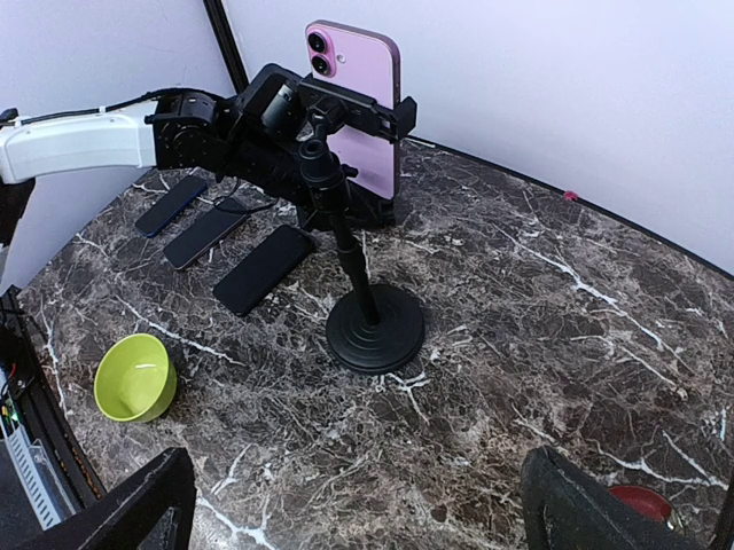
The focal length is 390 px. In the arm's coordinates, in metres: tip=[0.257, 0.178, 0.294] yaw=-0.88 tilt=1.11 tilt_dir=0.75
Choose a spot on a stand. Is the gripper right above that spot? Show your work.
Stand: pixel (375, 332)
Going straight down, the gripper lands at: (397, 518)
Offset right in the image ≈ -0.016 m
Offset up in the image ≈ 0.196 m
Image right, in the arm's axes = (cos(yaw), sin(yaw)) = (cos(-0.88), sin(-0.88)) = (0.637, -0.771)
Image up, in the arm's axes = (-sin(yaw), cos(yaw)) = (0.771, 0.637)
Move = offset right × image right + offset up × image up = -0.016 × (0.637, -0.771) + 0.196 × (0.771, 0.637) = (0.141, 0.137) m
New position = tip + move = (0.257, 0.178) + (0.141, 0.137) = (0.398, 0.315) m
Distance to move = √(0.141² + 0.137²) = 0.197 m
Lined up (within 0.02 m)? 0.197 ≥ 0.02, so no
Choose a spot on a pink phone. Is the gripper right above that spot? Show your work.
Pink phone: pixel (352, 57)
Going straight down, the gripper lands at: (397, 518)
Offset right in the image ≈ 0.000 m
Offset up in the image ≈ 0.226 m
Image right, in the arm's axes = (cos(yaw), sin(yaw)) = (cos(-0.88), sin(-0.88)) = (0.637, -0.771)
Image up, in the arm's axes = (-sin(yaw), cos(yaw)) = (0.771, 0.637)
Move = offset right × image right + offset up × image up = 0.000 × (0.637, -0.771) + 0.226 × (0.771, 0.637) = (0.174, 0.144) m
New position = tip + move = (0.257, 0.178) + (0.174, 0.144) = (0.431, 0.322) m
Distance to move = √(0.174² + 0.144²) = 0.226 m
Lined up (within 0.02 m)? 0.226 ≥ 0.02, so no
